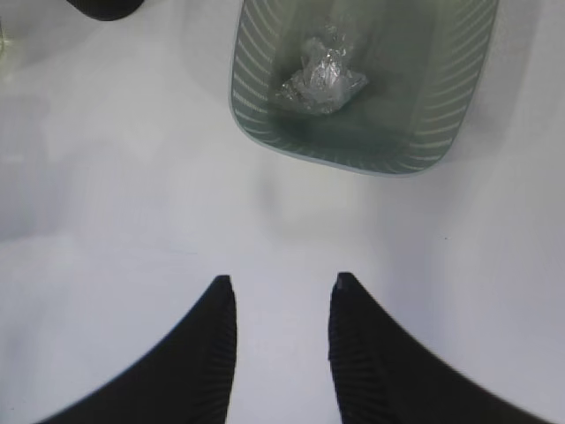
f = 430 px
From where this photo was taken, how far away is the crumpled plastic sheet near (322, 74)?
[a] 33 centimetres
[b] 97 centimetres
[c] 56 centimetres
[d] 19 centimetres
[a]
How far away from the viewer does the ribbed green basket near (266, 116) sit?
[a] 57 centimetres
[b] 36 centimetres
[b]
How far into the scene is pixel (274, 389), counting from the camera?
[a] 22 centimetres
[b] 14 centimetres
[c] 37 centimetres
[c]
